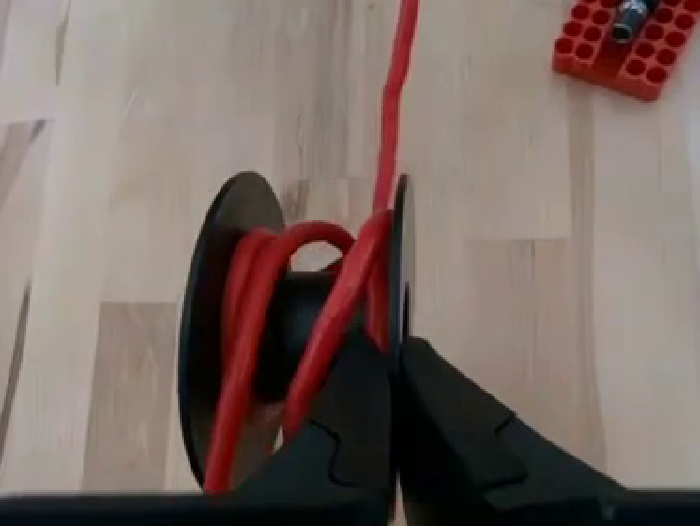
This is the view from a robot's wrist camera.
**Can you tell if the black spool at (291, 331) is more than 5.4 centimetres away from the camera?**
yep

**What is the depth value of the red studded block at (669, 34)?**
About 0.240 metres from the camera.

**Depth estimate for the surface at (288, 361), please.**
0.108 metres or so.

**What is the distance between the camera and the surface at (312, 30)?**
0.298 metres from the camera.

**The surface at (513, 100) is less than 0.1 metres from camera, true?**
nope

